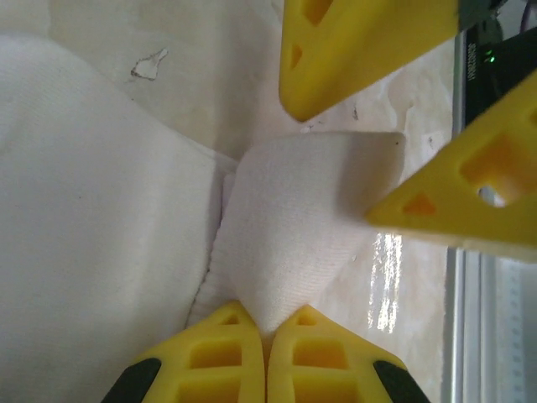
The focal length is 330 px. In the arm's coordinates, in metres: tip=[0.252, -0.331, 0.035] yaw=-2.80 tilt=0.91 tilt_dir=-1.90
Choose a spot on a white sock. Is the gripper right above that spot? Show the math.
White sock: pixel (294, 227)
Where the gripper would land: (223, 316)
Error right in the picture ≈ -0.006 m, ignoring height (the point only appears right of the landing spot because of the viewpoint)
Error up in the picture ≈ 0.025 m
Picture right, in the arm's axes = (cos(yaw), sin(yaw)) = (cos(-2.80), sin(-2.80)) = (-0.942, -0.335)
Picture up, in the arm's axes = (-sin(yaw), cos(yaw)) = (0.335, -0.942)
Move = error right * picture right + error up * picture up = -0.006 * (-0.942, -0.335) + 0.025 * (0.335, -0.942) = (0.014, -0.022) m
Target = tip + move = (0.252, -0.331) + (0.014, -0.022) = (0.266, -0.353) m
Length of the move = sqrt(0.014^2 + (-0.022)^2) = 0.026 m
Lined up (within 0.02 m)? 0.026 >= 0.02, so no
